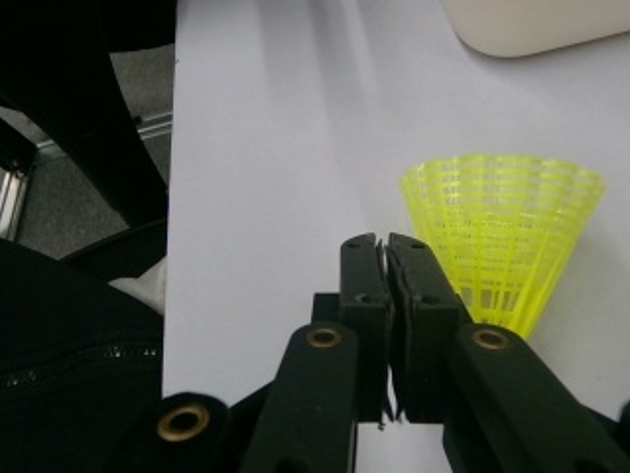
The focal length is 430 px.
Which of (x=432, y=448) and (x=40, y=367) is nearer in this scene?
(x=432, y=448)

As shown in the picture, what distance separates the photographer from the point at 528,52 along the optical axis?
198 millimetres

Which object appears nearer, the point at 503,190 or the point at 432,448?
the point at 503,190

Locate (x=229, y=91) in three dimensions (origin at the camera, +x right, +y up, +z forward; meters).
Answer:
(-0.049, 0.083, 0.248)

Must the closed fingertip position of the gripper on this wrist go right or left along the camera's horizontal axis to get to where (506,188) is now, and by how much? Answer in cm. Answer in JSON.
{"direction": "right", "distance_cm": 4.0}

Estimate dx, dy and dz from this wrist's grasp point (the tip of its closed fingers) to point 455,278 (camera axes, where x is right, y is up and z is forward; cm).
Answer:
(2.3, -0.5, 0.3)

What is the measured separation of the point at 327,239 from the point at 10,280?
7.90 inches

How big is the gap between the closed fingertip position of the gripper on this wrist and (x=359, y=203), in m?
0.085

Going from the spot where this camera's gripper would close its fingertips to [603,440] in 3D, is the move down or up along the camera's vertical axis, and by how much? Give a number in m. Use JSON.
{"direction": "down", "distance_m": 0.016}

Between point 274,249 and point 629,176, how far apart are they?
0.152 metres

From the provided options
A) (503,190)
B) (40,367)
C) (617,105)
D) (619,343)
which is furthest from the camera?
(40,367)

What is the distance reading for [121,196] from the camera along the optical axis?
1.471 feet

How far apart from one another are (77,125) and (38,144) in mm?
1167

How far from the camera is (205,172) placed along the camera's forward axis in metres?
0.224

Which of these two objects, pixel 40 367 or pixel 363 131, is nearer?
pixel 363 131

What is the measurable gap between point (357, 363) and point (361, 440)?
10.1 centimetres

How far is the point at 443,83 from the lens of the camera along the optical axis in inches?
8.42

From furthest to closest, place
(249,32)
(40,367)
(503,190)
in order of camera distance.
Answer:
(249,32), (40,367), (503,190)

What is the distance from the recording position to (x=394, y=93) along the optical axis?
0.718 feet

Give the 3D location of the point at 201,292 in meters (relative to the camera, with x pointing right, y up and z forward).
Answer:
(-0.050, -0.025, 0.193)

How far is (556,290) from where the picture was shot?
15.5cm

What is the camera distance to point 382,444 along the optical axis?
0.482ft

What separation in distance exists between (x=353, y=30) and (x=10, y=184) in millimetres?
1323

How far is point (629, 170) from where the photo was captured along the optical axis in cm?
16.9

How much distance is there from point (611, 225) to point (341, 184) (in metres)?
0.113

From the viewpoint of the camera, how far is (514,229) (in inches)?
4.75

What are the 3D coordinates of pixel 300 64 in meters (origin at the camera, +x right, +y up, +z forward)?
(-0.008, 0.099, 0.246)
